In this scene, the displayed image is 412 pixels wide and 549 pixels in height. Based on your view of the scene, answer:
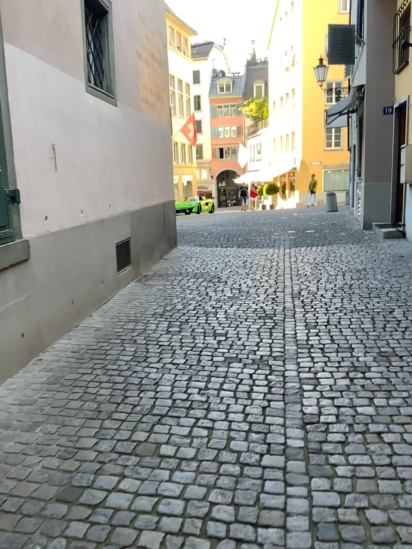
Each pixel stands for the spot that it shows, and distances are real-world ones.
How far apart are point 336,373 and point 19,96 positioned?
2859 millimetres

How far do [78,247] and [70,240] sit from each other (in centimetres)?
20

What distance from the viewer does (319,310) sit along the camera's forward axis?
194 inches

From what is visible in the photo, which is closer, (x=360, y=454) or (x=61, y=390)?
(x=360, y=454)

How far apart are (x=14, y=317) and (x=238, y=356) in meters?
1.58

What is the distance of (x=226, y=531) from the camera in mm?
1915

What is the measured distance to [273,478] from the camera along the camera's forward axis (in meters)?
2.25

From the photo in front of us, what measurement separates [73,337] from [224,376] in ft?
4.75

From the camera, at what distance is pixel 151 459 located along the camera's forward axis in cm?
240

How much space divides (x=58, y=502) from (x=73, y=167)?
10.7ft

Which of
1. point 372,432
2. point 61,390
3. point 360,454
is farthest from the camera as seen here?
point 61,390

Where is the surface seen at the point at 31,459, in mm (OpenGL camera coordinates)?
(-803, -852, -2393)

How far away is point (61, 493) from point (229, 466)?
731mm

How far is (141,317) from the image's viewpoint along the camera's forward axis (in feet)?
15.6

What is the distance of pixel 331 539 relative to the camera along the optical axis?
6.12 feet

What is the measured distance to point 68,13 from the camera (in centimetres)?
464

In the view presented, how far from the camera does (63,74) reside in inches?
176

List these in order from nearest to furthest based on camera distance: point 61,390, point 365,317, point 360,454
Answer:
point 360,454
point 61,390
point 365,317

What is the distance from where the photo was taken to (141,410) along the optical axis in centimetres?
291

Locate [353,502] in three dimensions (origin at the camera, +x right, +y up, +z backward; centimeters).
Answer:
(58, -90, -205)

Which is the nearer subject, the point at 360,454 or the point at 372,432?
the point at 360,454

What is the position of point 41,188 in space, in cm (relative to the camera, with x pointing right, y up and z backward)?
(-126, 65, -396)
